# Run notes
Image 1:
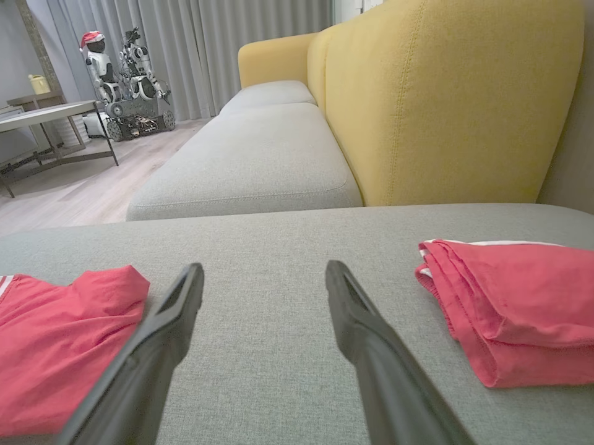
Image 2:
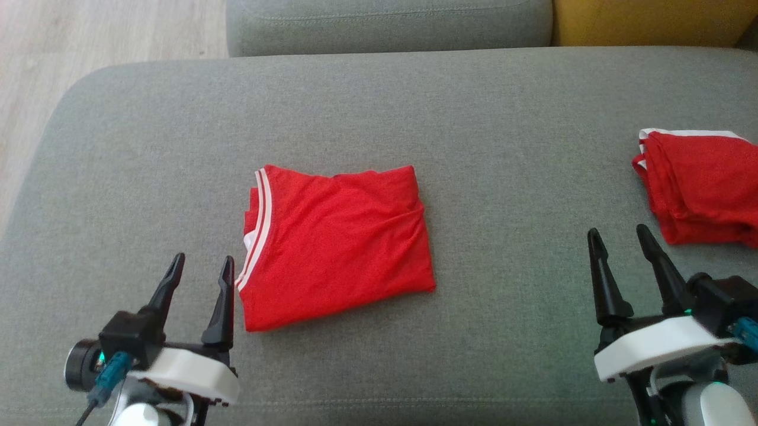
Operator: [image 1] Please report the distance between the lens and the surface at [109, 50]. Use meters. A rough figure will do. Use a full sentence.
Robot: From where the picture was taken, the surface at [109, 50] is about 3.28 m away.
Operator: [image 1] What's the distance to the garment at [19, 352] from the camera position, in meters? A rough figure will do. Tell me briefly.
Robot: The garment at [19, 352] sits 0.21 m from the camera.
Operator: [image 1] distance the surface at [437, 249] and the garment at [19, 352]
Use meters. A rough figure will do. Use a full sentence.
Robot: Between the surface at [437, 249] and the garment at [19, 352], the distance is 0.37 m.
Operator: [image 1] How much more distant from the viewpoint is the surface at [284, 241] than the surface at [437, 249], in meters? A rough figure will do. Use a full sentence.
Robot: From the camera, the surface at [284, 241] is more distant than the surface at [437, 249] by 0.11 m.
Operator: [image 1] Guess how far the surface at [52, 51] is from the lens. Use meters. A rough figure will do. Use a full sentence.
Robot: The distance from the camera to the surface at [52, 51] comes out to 2.99 m.
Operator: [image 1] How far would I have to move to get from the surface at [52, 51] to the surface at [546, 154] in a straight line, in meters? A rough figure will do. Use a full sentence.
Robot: Measured point to point, the surface at [52, 51] and the surface at [546, 154] are 4.20 m apart.
